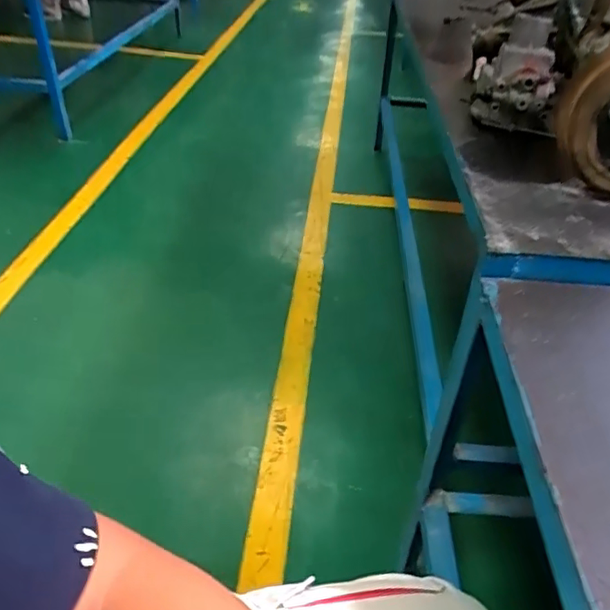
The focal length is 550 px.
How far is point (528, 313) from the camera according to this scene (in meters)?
0.615

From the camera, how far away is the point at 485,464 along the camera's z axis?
102.6 cm

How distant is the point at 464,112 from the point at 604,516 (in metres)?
0.798

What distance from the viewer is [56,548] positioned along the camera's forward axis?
294mm

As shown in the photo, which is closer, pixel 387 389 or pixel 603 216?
pixel 603 216

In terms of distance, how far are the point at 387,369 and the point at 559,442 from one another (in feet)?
4.078

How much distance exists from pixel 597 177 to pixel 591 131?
0.078 m

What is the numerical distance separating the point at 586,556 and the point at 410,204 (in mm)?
1833

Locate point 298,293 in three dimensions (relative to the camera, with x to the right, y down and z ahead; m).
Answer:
(-0.019, -0.034, 1.719)

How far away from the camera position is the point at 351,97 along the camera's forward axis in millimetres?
2627

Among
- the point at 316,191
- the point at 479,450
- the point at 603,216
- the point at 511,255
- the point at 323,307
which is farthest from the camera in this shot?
the point at 316,191

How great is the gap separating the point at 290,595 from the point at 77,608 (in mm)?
261

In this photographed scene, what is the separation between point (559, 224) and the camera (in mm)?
785

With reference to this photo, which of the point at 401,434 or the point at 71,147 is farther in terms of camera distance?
the point at 71,147

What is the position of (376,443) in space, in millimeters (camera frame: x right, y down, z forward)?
(196, 383, 1515)

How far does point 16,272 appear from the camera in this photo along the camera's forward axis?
184.7cm

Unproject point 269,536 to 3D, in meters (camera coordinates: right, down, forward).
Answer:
(-0.075, 0.486, 1.154)

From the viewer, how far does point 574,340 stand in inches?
23.49

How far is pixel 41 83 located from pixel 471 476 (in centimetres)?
227.3

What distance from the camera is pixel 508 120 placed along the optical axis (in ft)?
3.256

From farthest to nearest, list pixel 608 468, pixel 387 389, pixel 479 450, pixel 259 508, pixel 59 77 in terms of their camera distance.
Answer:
pixel 59 77
pixel 387 389
pixel 259 508
pixel 479 450
pixel 608 468

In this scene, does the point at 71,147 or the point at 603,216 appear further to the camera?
the point at 71,147

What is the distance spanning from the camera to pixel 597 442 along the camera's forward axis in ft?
1.603
